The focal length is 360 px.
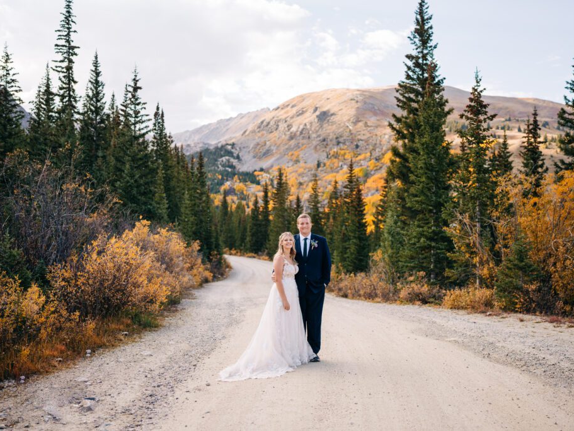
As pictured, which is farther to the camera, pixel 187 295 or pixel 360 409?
pixel 187 295

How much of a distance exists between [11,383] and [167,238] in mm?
18964

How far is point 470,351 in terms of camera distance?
7.19 meters

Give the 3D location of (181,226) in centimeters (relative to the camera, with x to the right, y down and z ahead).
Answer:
(-1417, 154, 4944)

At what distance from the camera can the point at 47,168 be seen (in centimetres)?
1607

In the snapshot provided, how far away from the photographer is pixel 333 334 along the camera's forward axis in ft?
29.8

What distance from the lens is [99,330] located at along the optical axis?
27.3 feet

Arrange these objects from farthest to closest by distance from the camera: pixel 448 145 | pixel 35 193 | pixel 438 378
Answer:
pixel 448 145 → pixel 35 193 → pixel 438 378

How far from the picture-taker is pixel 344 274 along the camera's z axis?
33.2m

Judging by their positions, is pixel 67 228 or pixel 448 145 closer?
pixel 67 228

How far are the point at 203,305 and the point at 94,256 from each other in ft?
23.2

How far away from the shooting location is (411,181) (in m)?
22.2

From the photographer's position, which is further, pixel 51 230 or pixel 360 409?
pixel 51 230

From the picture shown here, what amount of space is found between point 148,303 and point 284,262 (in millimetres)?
6181

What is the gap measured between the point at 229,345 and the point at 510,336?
21.2ft

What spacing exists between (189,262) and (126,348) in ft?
78.2

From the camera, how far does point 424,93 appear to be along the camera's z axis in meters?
22.0

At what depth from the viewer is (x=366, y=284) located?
21.4 m

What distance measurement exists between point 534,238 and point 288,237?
10.9 m

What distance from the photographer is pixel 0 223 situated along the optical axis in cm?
1072

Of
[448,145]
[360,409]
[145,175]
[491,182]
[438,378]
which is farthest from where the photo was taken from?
[145,175]

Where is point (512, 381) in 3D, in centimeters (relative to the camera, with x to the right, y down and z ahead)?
(344, 252, 545)

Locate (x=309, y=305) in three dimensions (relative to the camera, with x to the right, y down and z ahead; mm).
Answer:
(420, 1642, 6655)
